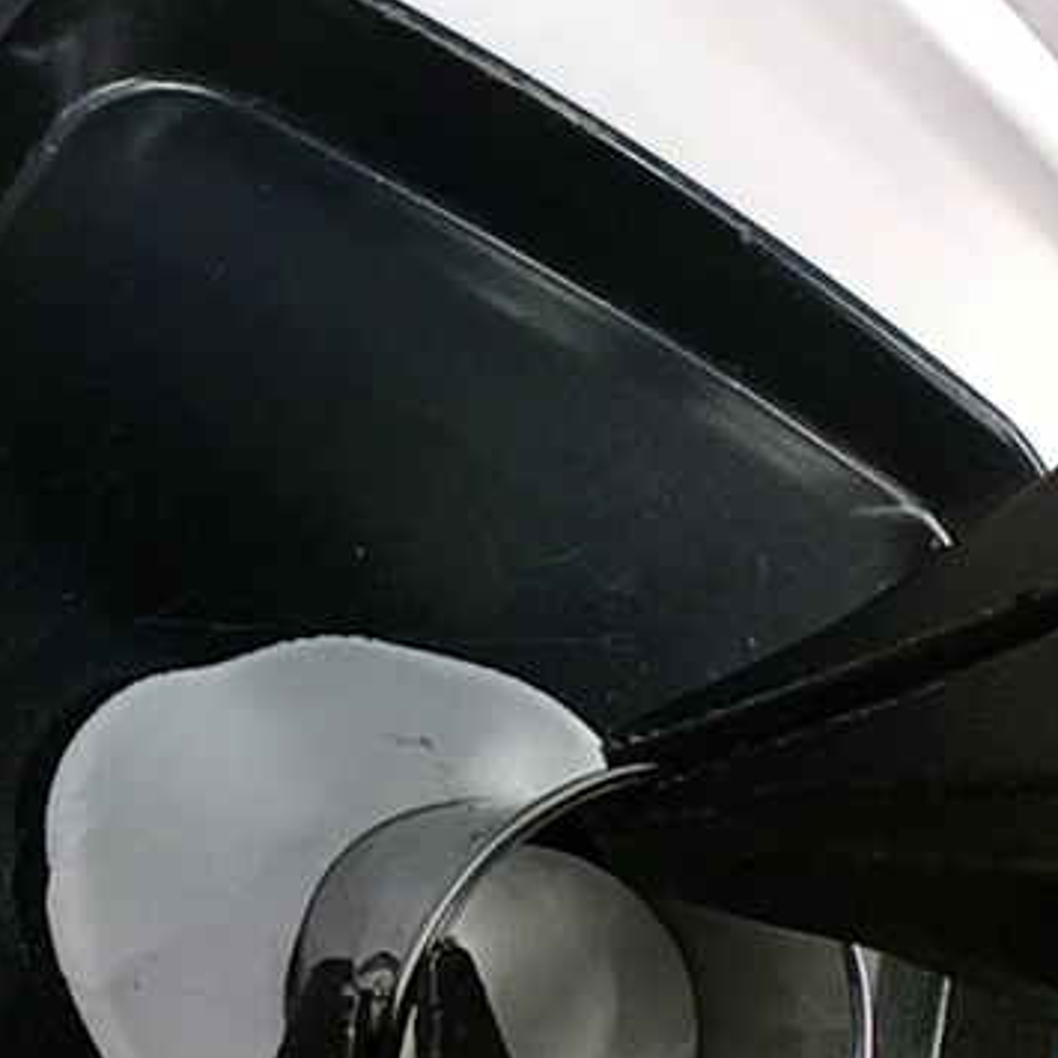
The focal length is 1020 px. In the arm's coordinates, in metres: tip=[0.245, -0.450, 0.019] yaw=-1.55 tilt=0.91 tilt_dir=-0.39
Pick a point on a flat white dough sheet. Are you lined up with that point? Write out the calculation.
Flat white dough sheet: at (213, 809)
Spot straight below the gripper: (271, 968)
Offset right in the image ≈ -0.009 m
Offset up in the image ≈ 0.021 m
Image right, in the arm's axes = (cos(yaw), sin(yaw)) = (cos(-1.55), sin(-1.55)) = (0.021, -1.000)
Image up, in the arm's axes = (-sin(yaw), cos(yaw)) = (1.000, 0.021)
Move = offset right * image right + offset up * image up = -0.009 * (0.021, -1.000) + 0.021 * (1.000, 0.021) = (0.021, 0.009) m
New position = tip + move = (0.245, -0.450) + (0.021, 0.009) = (0.266, -0.441) m
Length of the move = sqrt(0.021^2 + 0.009^2) = 0.023 m
Lined up (within 0.02 m)? 0.023 >= 0.02, so no
